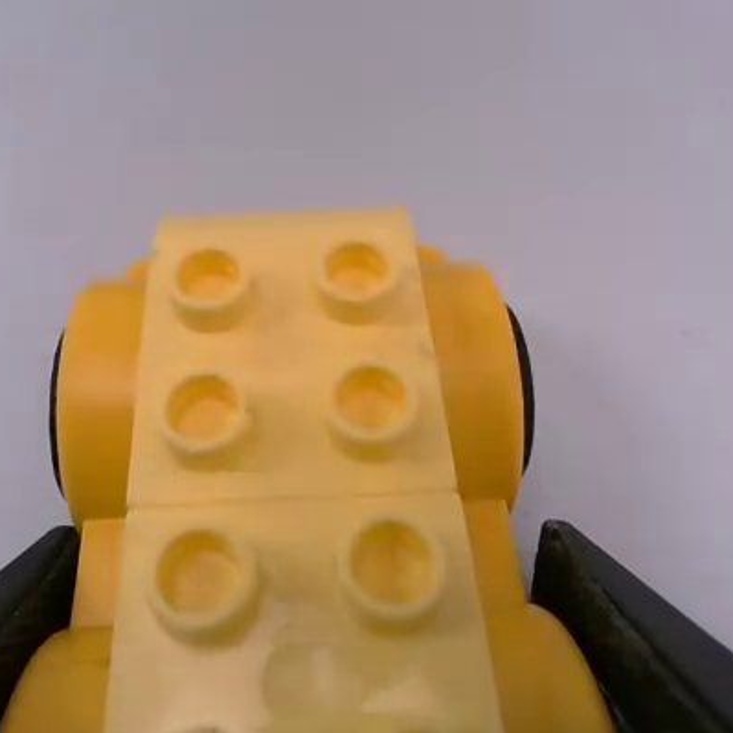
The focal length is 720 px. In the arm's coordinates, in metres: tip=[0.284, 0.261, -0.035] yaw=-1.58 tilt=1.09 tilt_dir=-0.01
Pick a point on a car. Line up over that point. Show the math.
Car: pixel (300, 406)
Where the gripper would land: (310, 566)
Gap right in the image ≈ -0.001 m
Gap up in the image ≈ 0.006 m
Image right, in the arm's axes = (cos(yaw), sin(yaw)) = (cos(-1.58), sin(-1.58)) = (-0.009, -1.000)
Image up, in the arm's axes = (-sin(yaw), cos(yaw)) = (1.000, -0.009)
Move = gap right × image right + gap up × image up = -0.001 × (-0.009, -1.000) + 0.006 × (1.000, -0.009) = (0.006, 0.001) m
Target = tip + move = (0.284, 0.261) + (0.006, 0.001) = (0.290, 0.262) m
Distance to move = √(0.006² + 0.001²) = 0.006 m
Lined up before moving (within 0.02 m)? 0.006 < 0.02, so yes
